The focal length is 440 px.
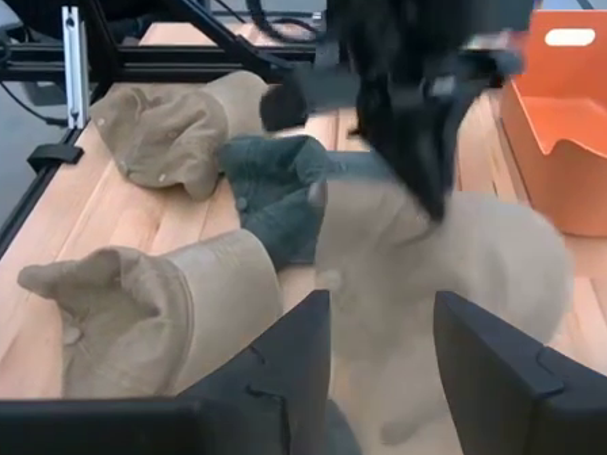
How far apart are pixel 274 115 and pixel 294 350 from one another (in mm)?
178

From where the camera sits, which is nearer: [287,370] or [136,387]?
[287,370]

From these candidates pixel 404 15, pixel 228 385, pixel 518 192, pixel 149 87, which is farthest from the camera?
pixel 149 87

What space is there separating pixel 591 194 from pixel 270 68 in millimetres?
449

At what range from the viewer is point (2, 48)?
2.333ft

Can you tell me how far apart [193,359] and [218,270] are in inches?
2.89

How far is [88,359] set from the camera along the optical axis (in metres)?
0.38

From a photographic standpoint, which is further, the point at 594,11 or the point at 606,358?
the point at 594,11

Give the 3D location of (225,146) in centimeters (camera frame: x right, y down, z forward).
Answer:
(-8.4, -8.8, 49.7)

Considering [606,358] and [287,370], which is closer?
[287,370]

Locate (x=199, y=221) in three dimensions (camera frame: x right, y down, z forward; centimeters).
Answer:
(-10.9, -0.6, 48.3)

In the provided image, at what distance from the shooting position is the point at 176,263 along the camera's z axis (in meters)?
0.37

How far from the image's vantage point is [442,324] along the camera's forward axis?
96 millimetres

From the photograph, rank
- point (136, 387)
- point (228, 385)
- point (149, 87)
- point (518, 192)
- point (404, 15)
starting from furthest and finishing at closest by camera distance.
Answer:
1. point (149, 87)
2. point (518, 192)
3. point (136, 387)
4. point (404, 15)
5. point (228, 385)

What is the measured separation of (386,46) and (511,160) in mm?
349

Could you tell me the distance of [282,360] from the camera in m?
0.07

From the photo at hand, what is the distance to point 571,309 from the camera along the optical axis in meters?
0.38

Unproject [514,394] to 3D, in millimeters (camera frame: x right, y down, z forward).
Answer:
(32, 26, 65)

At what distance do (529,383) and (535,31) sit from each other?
590 millimetres

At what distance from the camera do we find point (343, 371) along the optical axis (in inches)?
14.19

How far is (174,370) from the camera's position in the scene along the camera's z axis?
34.3 cm

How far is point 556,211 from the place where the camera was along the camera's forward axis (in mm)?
417

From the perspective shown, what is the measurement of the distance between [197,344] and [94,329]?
0.328 feet
